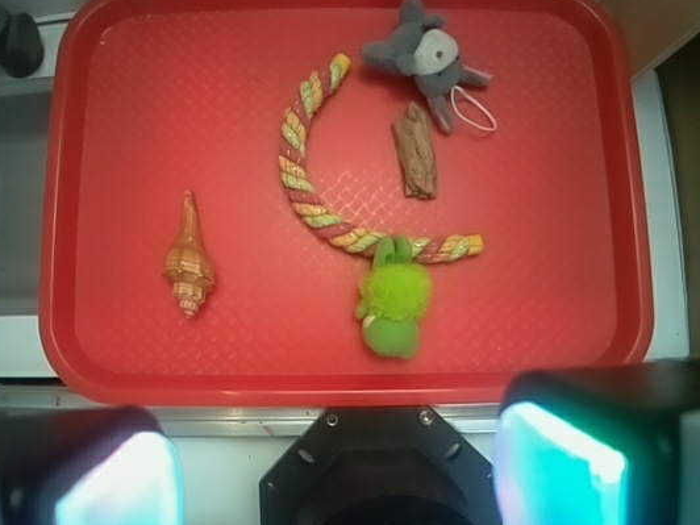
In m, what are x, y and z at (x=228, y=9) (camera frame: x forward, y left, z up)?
(0.317, 0.089, 0.187)

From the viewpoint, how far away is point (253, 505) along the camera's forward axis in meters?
0.274

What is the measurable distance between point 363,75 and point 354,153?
0.191 ft

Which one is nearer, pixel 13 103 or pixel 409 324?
pixel 409 324

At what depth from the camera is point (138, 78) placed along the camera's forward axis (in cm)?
30.7

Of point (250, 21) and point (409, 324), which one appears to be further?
point (250, 21)

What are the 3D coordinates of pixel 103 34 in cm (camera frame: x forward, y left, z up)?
(31.2, 18.4, 17.1)

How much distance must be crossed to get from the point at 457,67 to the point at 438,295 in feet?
0.497

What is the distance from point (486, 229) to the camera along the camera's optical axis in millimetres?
300

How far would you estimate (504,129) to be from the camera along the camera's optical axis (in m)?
0.311

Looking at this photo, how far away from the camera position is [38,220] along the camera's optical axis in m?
0.297

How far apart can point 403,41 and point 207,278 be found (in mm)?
199

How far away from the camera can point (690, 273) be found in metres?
0.307

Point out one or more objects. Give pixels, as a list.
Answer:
- braided rope (299, 170)

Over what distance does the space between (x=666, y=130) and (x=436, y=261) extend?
21.6cm

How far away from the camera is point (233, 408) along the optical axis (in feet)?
0.917

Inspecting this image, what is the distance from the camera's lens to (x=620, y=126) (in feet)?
1.007
